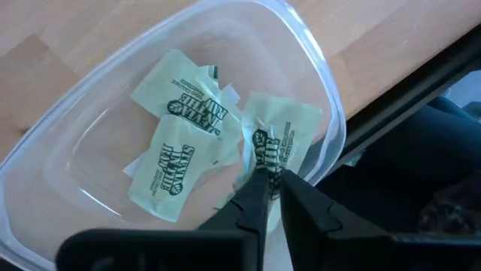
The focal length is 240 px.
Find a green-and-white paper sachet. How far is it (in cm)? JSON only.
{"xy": [179, 155], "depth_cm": 13.1}
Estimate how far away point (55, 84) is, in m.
0.116
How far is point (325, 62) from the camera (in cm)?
15.0
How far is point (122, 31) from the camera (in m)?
0.115
